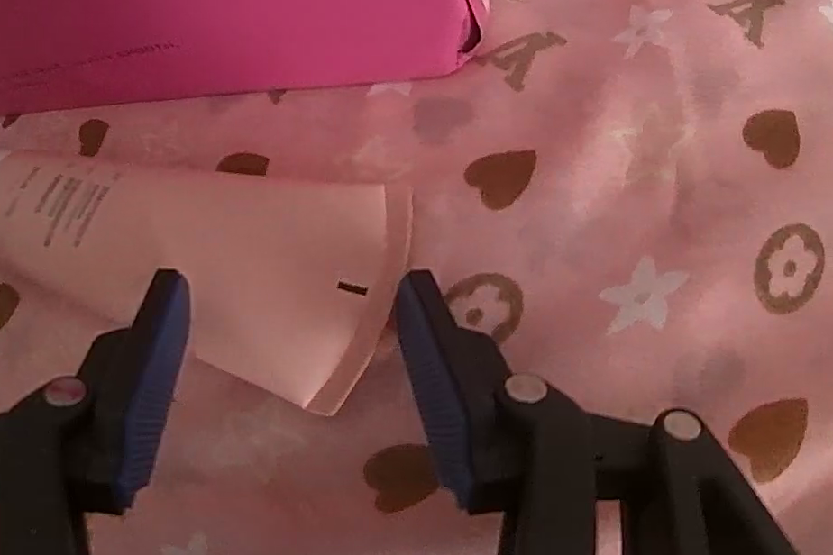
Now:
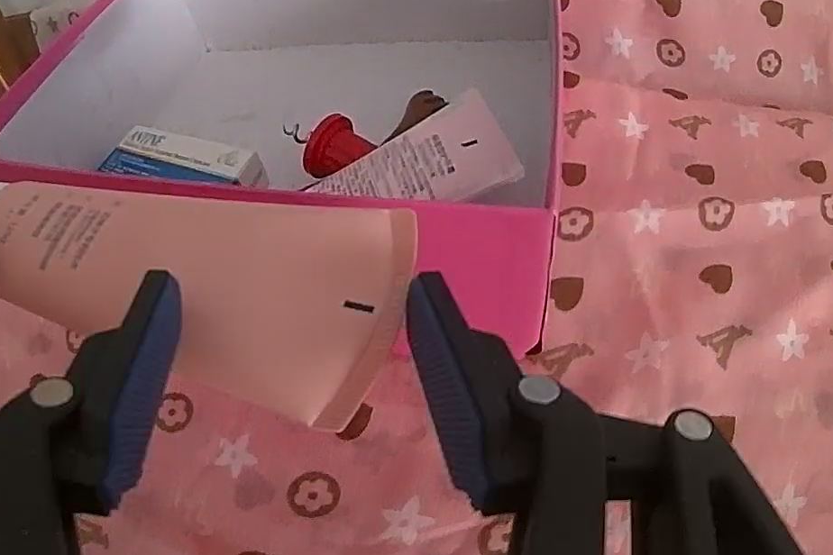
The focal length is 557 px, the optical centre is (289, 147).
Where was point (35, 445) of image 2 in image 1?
on the gripper
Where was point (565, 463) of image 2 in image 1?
on the gripper
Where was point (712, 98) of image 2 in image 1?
out of view
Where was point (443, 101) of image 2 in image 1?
out of view
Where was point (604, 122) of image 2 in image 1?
out of view
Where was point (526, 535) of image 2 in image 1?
on the gripper
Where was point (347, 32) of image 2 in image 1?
out of view
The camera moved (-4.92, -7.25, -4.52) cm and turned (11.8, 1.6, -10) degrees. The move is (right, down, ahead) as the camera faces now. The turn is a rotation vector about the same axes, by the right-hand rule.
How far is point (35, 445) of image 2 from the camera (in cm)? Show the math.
Same point in image 1: it moves with the camera, so can't triangulate
Depth ~ 6.4 cm
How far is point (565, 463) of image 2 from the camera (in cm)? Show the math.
Same point in image 1: it moves with the camera, so can't triangulate
Depth ~ 5.8 cm
